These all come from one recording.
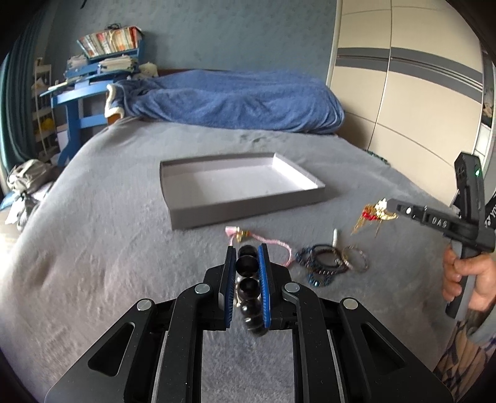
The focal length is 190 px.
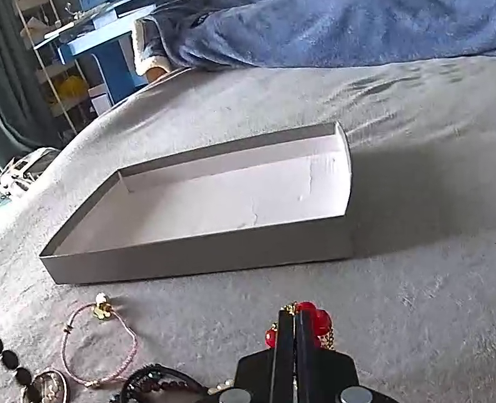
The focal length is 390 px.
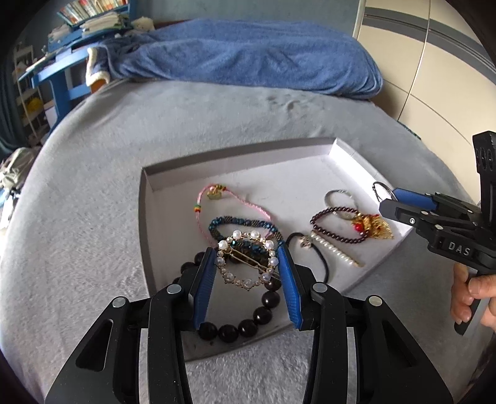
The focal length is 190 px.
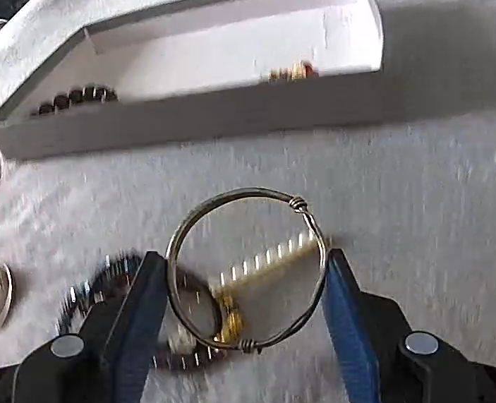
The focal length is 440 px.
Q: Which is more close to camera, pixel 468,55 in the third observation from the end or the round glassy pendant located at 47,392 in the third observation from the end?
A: The round glassy pendant located at 47,392 in the third observation from the end
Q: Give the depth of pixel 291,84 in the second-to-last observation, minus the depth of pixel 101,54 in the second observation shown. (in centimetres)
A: -117.3 cm
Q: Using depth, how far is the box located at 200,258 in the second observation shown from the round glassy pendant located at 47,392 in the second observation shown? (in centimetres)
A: Approximately 15.9 cm
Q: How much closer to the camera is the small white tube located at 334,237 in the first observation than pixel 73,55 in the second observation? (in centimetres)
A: 136.8 cm
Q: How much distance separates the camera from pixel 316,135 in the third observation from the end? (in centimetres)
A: Approximately 41.7 cm
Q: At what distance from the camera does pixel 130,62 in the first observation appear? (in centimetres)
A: Approximately 76.5 cm
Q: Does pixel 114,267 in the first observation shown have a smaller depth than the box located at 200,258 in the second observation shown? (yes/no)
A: Yes
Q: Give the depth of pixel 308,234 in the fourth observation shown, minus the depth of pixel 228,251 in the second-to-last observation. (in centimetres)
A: 7.0 cm
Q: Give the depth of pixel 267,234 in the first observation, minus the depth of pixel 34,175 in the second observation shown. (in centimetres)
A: -126.5 cm
